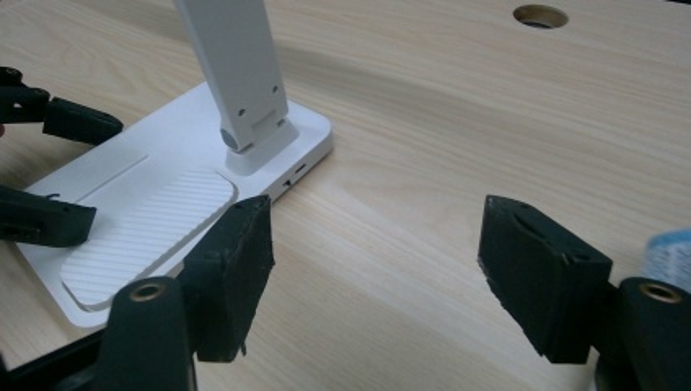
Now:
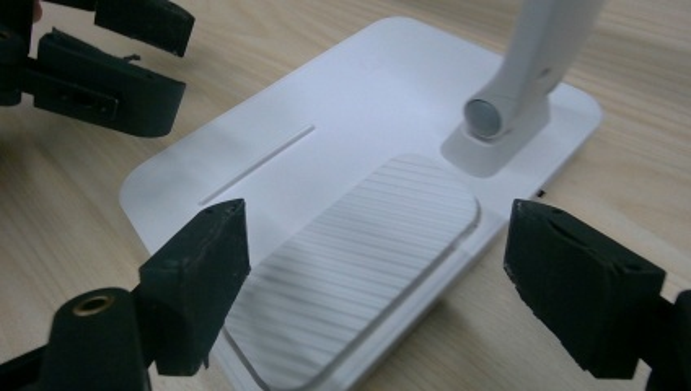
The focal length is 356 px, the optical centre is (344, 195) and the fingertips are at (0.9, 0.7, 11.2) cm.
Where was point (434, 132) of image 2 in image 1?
[224, 151]
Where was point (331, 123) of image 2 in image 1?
[160, 152]
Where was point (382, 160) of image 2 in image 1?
[183, 172]
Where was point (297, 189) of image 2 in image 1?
[128, 195]
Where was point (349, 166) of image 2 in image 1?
[164, 178]
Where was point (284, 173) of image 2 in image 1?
[122, 186]
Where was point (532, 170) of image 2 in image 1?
[276, 169]
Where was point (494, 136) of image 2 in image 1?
[238, 150]
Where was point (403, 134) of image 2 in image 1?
[204, 154]
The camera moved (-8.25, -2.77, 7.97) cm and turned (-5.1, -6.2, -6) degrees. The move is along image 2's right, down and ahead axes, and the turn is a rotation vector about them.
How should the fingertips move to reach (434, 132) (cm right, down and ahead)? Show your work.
Same point in image 1: (224, 151)
Lens distortion: small
Without the rotation = (224, 151) rotated by (5.1, 6.2, 6) degrees = (271, 110)
Parallax in x = 271 - 434 = -163 px
Pixels from centre = 271 - 344 = -73 px
Depth = (focal length * move right - pixels from centre * move ahead) / parallax = (356 * (-8.25) - (-73) * 7.97) / (-163) = (-2937 - (-581.81)) / (-163) = -2355.19 / (-163) = 14.4 cm
Right of the camera = (x - centre x) * depth / focal length = (434 - 344) * 14.4 / 356 = 3.6 cm
Down from the camera = (y - centre y) * depth / focal length = (132 - 195) * 14.4 / 356 = -2.5 cm
Offset = (right, down, depth) - fingertips = (3.6, -2.5, 14.4) - (0.9, 0.7, 11.2) = (2.7, -3.2, 3.2) cm
Between the fingers? no
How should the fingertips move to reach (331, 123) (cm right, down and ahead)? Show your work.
Same point in image 1: (160, 152)
Lens distortion: small
Without the rotation = (160, 152) rotated by (5.1, 6.2, 6) degrees = (211, 106)
Parallax in x = 211 - 331 = -120 px
Pixels from centre = 211 - 344 = -133 px
Depth = (focal length * move right - pixels from centre * move ahead) / parallax = (356 * (-8.25) - (-133) * 7.97) / (-120) = (-2937 - (-1060.01)) / (-120) = -1876.99 / (-120) = 15.6 cm
Right of the camera = (x - centre x) * depth / focal length = (331 - 344) * 15.6 / 356 = -0.6 cm
Down from the camera = (y - centre y) * depth / focal length = (123 - 195) * 15.6 / 356 = -3.2 cm
Offset = (right, down, depth) - fingertips = (-0.6, -3.2, 15.6) - (0.9, 0.7, 11.2) = (-1.5, -3.9, 4.4) cm
Between the fingers? no
